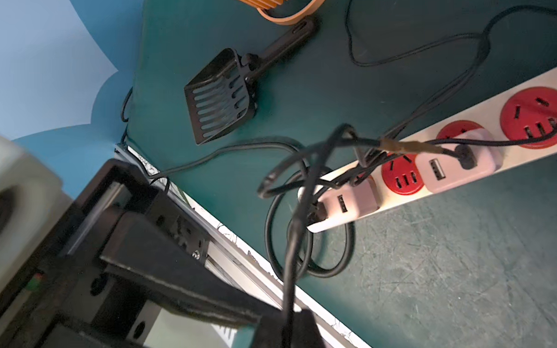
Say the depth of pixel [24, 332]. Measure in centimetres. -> 10.9 centimetres
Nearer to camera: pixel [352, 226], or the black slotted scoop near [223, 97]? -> pixel [352, 226]
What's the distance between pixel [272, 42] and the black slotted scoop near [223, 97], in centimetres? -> 10.2 centimetres
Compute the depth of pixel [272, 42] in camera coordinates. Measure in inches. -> 14.9 inches
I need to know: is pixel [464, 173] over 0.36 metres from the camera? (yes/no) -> no
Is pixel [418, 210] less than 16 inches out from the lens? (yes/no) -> yes
